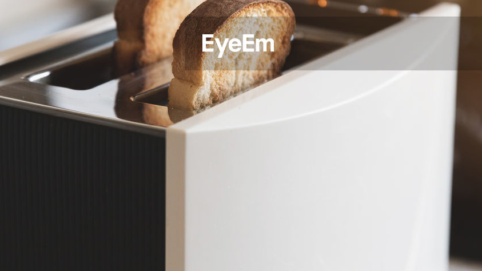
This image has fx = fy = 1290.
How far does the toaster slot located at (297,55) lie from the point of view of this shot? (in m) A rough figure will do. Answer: 0.76 meters
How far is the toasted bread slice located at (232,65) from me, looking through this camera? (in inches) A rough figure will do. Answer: 27 inches
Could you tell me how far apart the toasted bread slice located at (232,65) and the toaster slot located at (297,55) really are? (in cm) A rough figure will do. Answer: 9 centimeters
